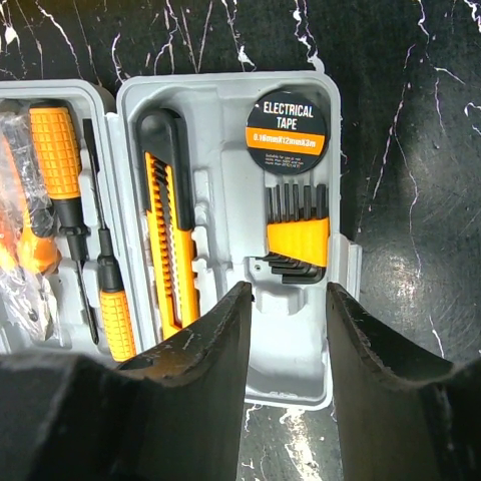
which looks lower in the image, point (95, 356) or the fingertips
point (95, 356)
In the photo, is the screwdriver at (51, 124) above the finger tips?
yes
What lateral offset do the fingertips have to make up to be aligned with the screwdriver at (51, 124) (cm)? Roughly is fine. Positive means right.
-14
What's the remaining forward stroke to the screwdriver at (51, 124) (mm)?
117
